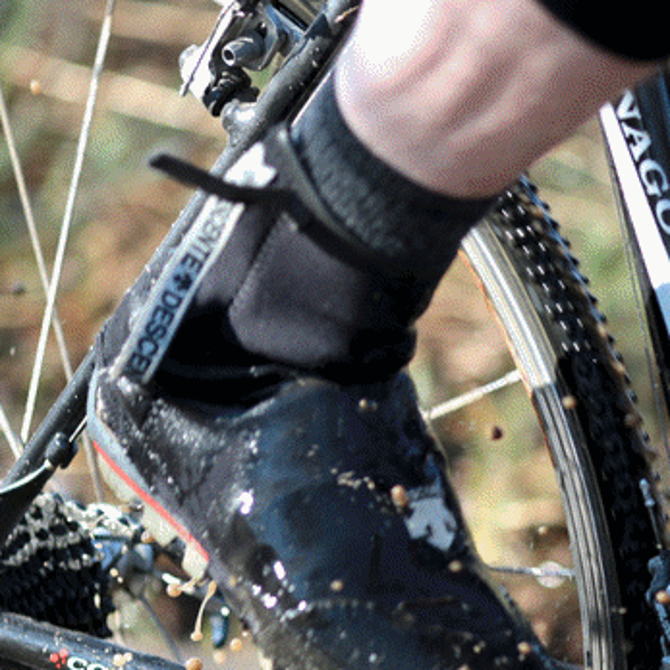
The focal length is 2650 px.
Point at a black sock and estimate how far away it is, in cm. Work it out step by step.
Location: (327, 282)
Edge pixels: (267, 362), (398, 170)
Span in the image = sqrt((398 - 267)**2 + (362 - 170)**2) = 232 px
Real span ~ 10.5 cm
Distance = focal length * real span / span in the image = 2650 * 10.5 / 232 = 119.9 cm
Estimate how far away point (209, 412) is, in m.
1.247
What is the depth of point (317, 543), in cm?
121.9
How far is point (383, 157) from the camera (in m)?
1.168
